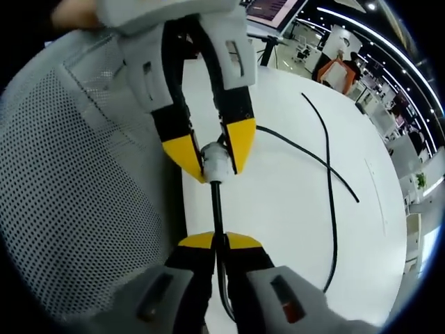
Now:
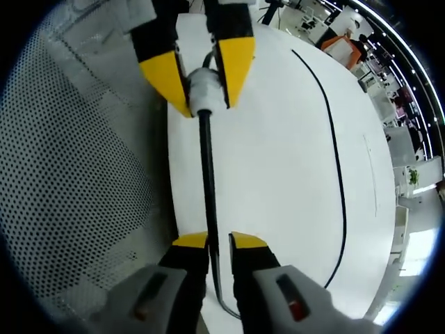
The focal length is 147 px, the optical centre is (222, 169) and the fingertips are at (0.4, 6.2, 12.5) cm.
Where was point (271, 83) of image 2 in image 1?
[274, 128]
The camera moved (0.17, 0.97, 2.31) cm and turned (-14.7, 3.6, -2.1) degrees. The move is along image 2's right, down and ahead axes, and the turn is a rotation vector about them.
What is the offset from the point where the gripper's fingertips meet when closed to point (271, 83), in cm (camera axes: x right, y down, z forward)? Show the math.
In image 1: (274, 128)
Lens distortion: too large to triangulate
Estimated depth ≈ 23.1 cm
Right of the camera ≈ 9.1 cm
Down from the camera ≈ -15.9 cm
From the fingertips = (right, down, depth) - fingertips = (9.1, -15.9, 23.1) - (0.4, 6.2, 12.5) = (8.7, -22.1, 10.6) cm
Between the fingers? no
